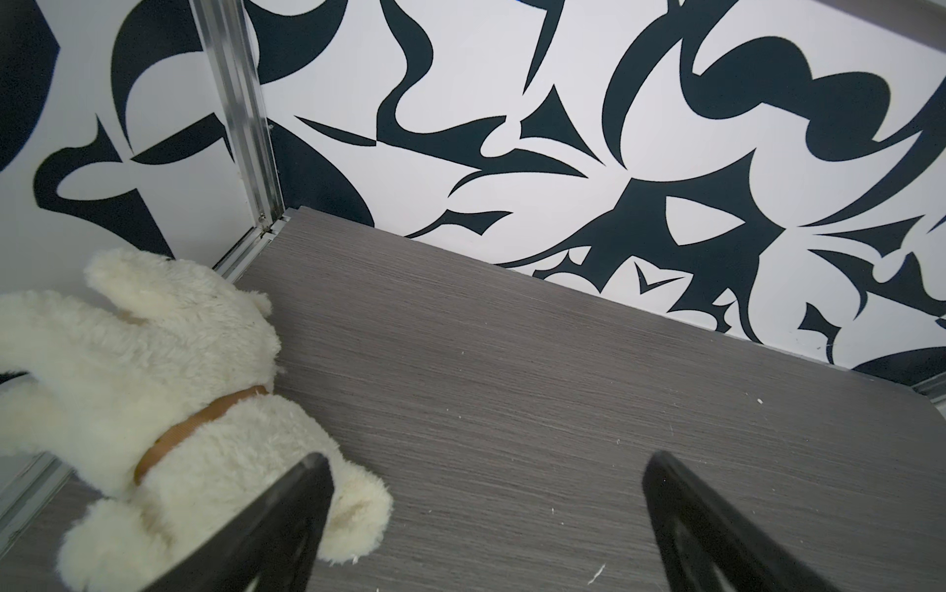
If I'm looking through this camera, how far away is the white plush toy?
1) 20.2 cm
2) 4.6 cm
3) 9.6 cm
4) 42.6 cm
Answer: 1
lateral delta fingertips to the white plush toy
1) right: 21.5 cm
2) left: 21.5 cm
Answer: 2
